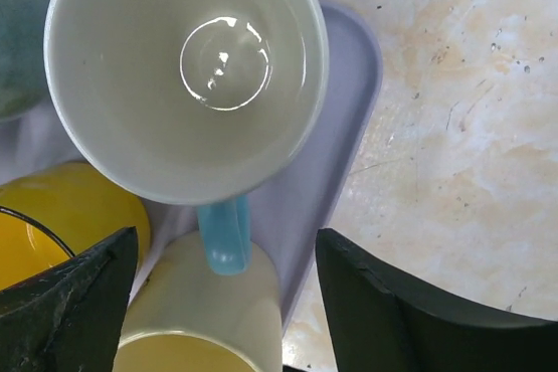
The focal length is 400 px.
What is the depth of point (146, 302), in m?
0.17
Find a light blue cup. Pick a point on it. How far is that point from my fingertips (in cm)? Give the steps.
Where the fingertips would meet: at (226, 233), depth ≈ 14.9 cm
Light blue cup: at (186, 43), depth ≈ 19.8 cm
Forward = object depth − fingertip depth = 19.8 − 14.9 = 4.9 cm
Right of the fingertips ≈ -2.1 cm
Down from the fingertips ≈ -8.9 cm
Distance = √(forward² + right² + down²) = √(4.9² + (-2.1)² + (-8.9)²) = 10.4 cm
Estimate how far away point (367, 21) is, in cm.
19.8
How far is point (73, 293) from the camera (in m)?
0.09
